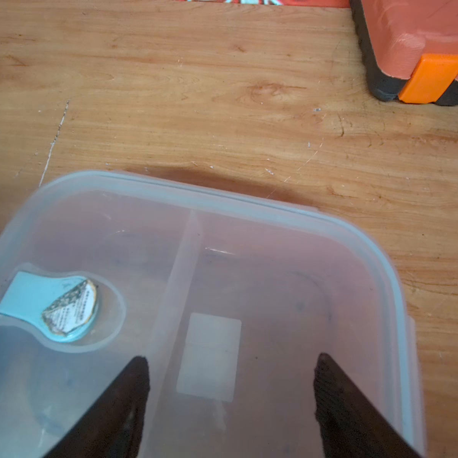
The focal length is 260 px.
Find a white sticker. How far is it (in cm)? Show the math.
Position in the image: (70, 310)
Edge pixels: (63, 294), (84, 324)
Size in pixels = sqrt((84 - 63)^2 + (324 - 294)^2) = 37 px
Physical size: about 2.3 cm
Depth = focal length * physical size / size in pixels = 260 * 2.3 / 37 = 16.2 cm
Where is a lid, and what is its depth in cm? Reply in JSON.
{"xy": [220, 283], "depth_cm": 18.5}
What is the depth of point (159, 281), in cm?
18.7
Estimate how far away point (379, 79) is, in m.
0.238
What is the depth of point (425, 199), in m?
0.209
